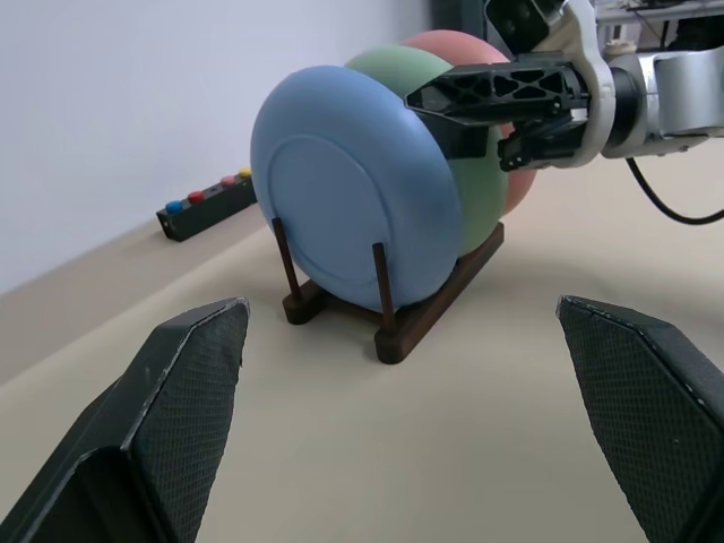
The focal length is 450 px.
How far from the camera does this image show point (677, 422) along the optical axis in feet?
0.210

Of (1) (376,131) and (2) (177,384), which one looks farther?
(1) (376,131)

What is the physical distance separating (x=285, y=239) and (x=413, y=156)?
0.144m

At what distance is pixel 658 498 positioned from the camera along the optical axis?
0.222 ft

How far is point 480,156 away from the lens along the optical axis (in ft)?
1.030

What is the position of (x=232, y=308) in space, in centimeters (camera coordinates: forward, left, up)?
(9.2, 2.7, -0.7)

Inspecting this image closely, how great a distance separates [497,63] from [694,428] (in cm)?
22.9

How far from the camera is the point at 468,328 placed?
0.352 meters

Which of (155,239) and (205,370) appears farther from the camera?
(155,239)

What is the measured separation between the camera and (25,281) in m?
0.556

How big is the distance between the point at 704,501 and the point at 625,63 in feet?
0.920

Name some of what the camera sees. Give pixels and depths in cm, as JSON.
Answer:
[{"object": "rack", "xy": [437, 301], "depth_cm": 36.4}]

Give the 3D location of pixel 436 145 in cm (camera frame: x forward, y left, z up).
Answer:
(27.0, -4.5, 7.8)

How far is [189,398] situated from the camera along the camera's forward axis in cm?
7.1

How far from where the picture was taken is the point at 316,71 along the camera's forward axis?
28.9 cm

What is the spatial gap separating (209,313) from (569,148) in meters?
0.246

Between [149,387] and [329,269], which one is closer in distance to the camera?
[149,387]

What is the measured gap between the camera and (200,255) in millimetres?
549
